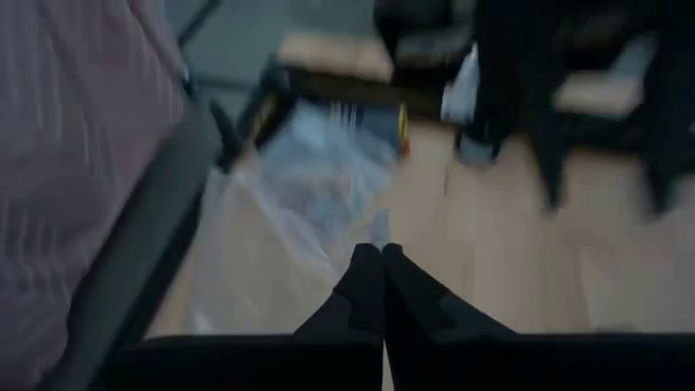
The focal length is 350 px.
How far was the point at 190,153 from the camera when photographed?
1.387m

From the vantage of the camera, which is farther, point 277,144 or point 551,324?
point 277,144

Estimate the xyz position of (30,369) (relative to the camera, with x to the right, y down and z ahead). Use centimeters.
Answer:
(-78.8, 42.3, 86.2)

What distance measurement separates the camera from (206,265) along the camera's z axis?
1.375 ft

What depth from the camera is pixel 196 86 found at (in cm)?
165.3

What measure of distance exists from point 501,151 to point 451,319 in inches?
20.47

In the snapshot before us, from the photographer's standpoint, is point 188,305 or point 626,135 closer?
point 188,305

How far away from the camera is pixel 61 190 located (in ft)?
2.960

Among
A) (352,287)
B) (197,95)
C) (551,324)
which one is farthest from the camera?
(197,95)

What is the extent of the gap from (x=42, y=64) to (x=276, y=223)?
78.2cm

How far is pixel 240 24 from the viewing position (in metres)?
2.015

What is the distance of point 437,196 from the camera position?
48.1 cm

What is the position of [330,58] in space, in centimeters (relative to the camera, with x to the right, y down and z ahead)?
(-3.5, -25.9, 64.7)

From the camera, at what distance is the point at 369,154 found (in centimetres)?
49.8

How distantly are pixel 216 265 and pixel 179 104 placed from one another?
39.68 inches

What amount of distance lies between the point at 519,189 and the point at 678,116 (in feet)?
1.293

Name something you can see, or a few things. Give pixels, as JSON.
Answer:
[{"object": "clear bag", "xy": [293, 217]}]

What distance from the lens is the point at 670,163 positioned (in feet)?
0.366
